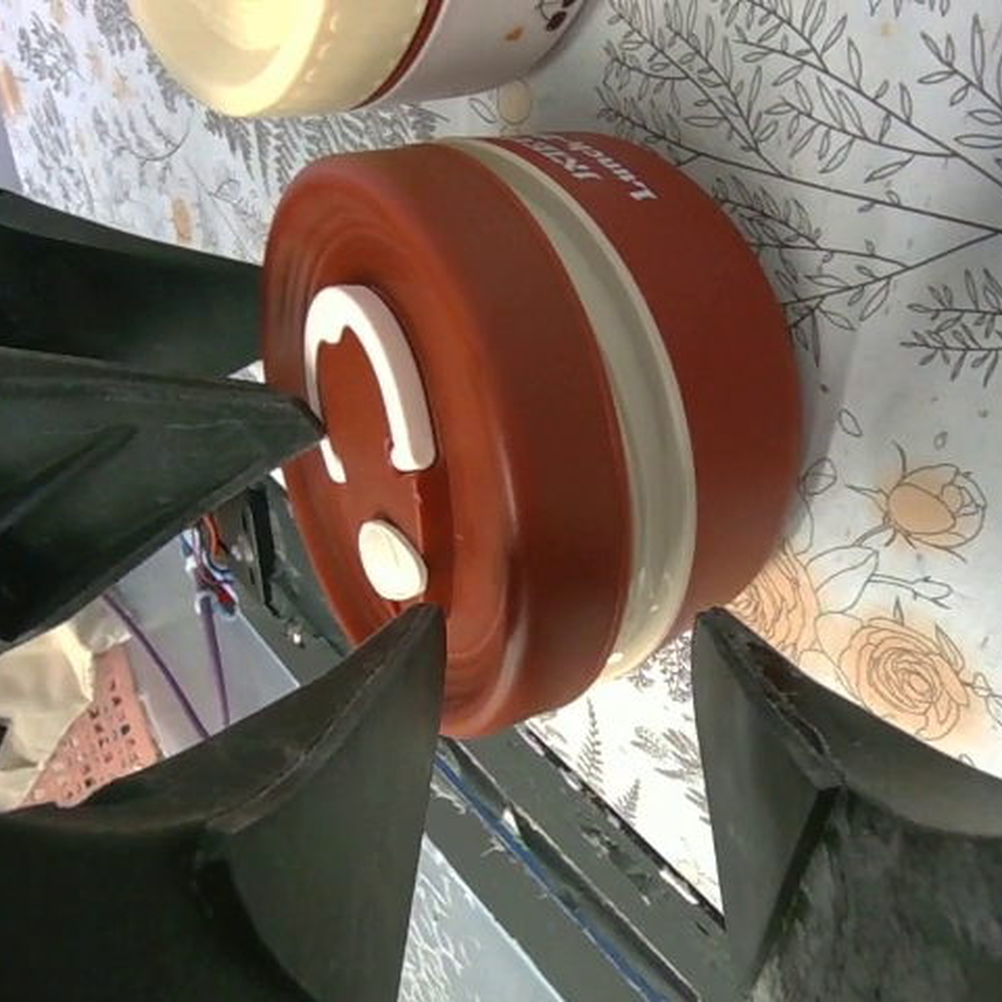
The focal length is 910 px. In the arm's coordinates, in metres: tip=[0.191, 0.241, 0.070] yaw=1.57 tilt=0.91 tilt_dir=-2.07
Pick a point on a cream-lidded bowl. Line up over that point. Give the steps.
Cream-lidded bowl: pixel (272, 57)
Going straight down, the gripper lands at: (574, 618)
Offset right in the image ≈ -0.077 m
Offset up in the image ≈ 0.084 m
Image right, in the arm's axes = (cos(yaw), sin(yaw)) = (cos(1.57), sin(1.57)) = (0.001, 1.000)
Image up, in the arm's axes = (-sin(yaw), cos(yaw)) = (-1.000, 0.001)
Move = offset right × image right + offset up × image up = -0.077 × (0.001, 1.000) + 0.084 × (-1.000, 0.001) = (-0.084, -0.077) m
Target = tip + move = (0.191, 0.241) + (-0.084, -0.077) = (0.107, 0.164) m
Distance to move = √((-0.084)² + (-0.077)²) = 0.114 m
Lined up to begin with (within 0.02 m)? 0.114 ≥ 0.02, so no
